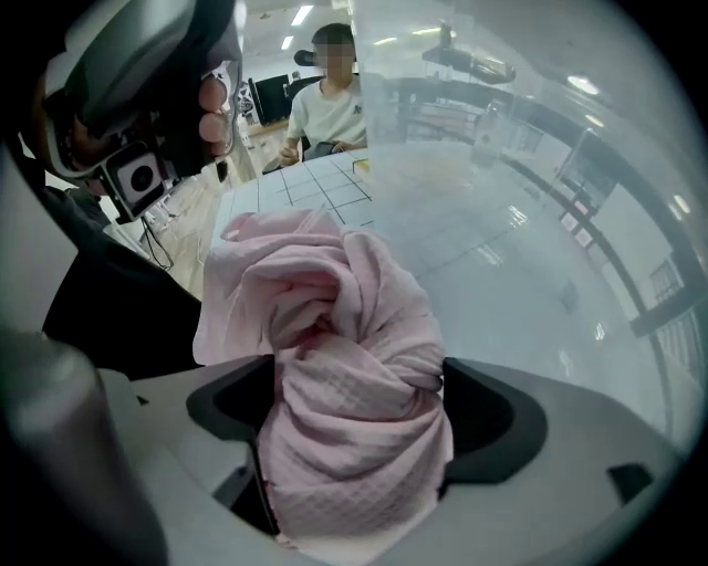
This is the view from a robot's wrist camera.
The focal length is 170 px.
Question: How far does the camera sit from point <336, 195>?
[A] 30.3 centimetres
[B] 58.0 centimetres
Answer: [A] 30.3 centimetres

Question: how far between point <288, 196> and point <373, 222>
[A] 19.7 centimetres
[B] 4.6 centimetres
[C] 2.2 centimetres
[D] 9.5 centimetres
Answer: [A] 19.7 centimetres

Question: Which one is deeper in the image, point <311, 157> or point <288, 196>?
[A] point <311, 157>
[B] point <288, 196>
Answer: [A] point <311, 157>

Question: Pick the nearer of point <373, 222> and point <280, 186>.
[A] point <280, 186>
[B] point <373, 222>
Answer: [B] point <373, 222>

Question: Distance of point <349, 126> from the lens?
[A] 41.0 centimetres
[B] 59.0 centimetres
Answer: [B] 59.0 centimetres

Question: Give the depth of point <269, 169> relative to the camera.
[A] 41.0 centimetres
[B] 59.5 centimetres
Answer: [B] 59.5 centimetres

